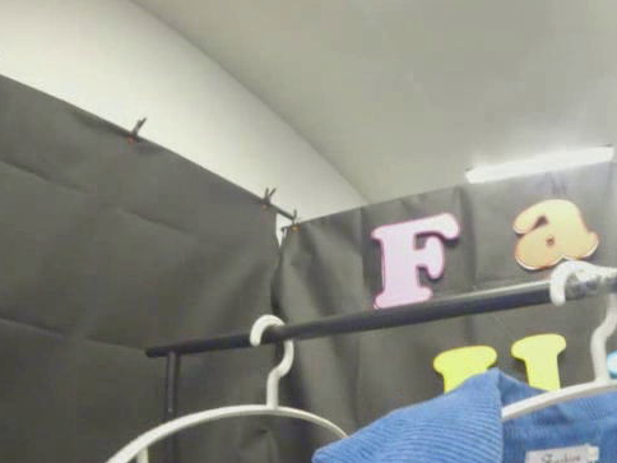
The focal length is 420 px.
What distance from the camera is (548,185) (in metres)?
1.121

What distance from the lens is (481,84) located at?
2204mm

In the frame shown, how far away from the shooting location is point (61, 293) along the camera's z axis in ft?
2.866

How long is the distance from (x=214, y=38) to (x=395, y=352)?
2226 mm

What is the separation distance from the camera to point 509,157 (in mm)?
2647

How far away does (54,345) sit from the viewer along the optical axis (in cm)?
79.3

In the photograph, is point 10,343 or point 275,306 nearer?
point 10,343

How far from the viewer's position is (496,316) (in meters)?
0.937

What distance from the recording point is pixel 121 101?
5.191 feet

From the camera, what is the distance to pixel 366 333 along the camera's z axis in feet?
3.702

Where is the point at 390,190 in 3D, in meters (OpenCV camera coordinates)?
(0.653, -0.389, 3.260)

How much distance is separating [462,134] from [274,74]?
4.289ft

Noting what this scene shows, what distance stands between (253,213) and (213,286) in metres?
0.439

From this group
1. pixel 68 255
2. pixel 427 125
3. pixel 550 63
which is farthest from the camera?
pixel 427 125

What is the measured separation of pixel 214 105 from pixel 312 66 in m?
0.657

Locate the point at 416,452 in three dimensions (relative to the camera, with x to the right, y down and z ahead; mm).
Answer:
(36, 84, 116)

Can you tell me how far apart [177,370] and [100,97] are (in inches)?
59.60

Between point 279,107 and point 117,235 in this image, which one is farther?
point 279,107

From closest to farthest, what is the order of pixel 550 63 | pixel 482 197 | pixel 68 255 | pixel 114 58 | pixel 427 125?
pixel 68 255 → pixel 482 197 → pixel 114 58 → pixel 550 63 → pixel 427 125

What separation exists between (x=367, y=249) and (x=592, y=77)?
6.252 ft

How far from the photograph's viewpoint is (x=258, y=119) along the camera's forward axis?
2405 mm

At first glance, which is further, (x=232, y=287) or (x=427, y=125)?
(x=427, y=125)

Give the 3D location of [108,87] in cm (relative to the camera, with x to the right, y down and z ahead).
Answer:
(-87.8, -75.7, 154.6)
